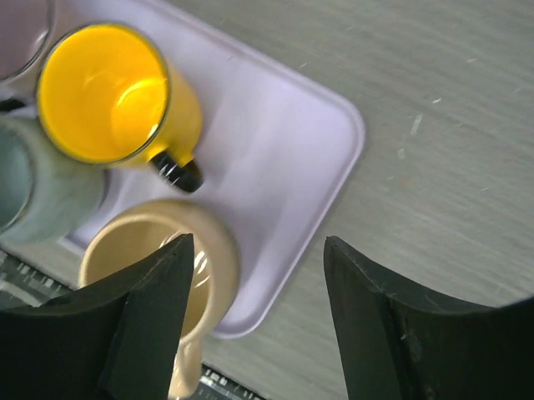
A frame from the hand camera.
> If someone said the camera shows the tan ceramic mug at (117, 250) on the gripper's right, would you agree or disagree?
Disagree.
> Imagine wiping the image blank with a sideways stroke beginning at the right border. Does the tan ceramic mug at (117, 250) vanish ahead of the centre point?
No.
